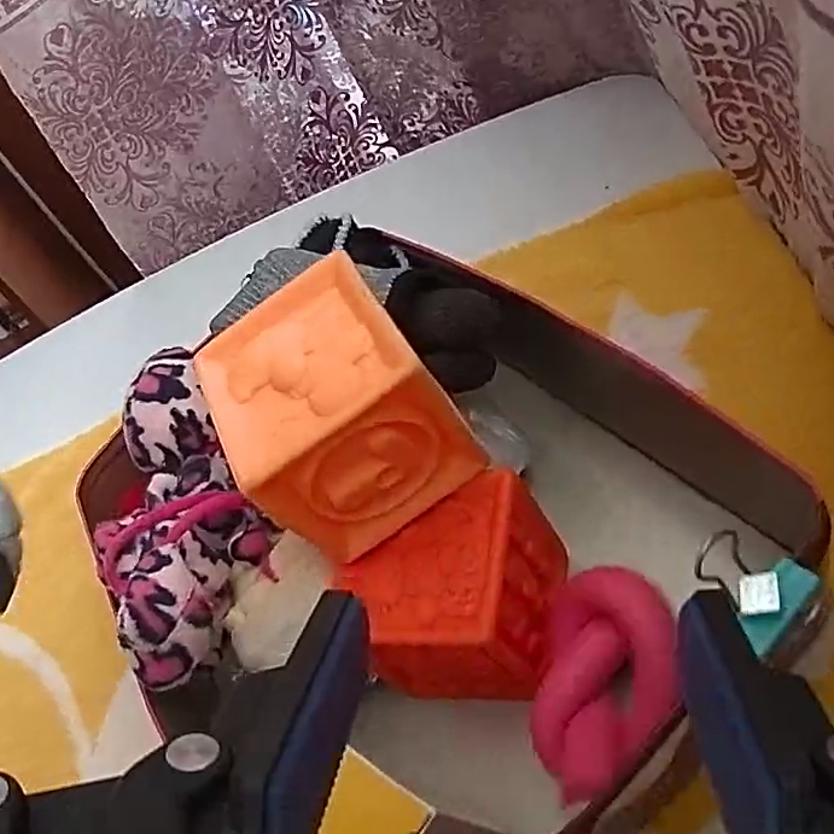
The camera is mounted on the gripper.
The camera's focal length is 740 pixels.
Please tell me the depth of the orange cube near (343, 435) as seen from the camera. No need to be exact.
approx. 7 inches
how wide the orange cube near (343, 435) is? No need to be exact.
approx. 2 inches
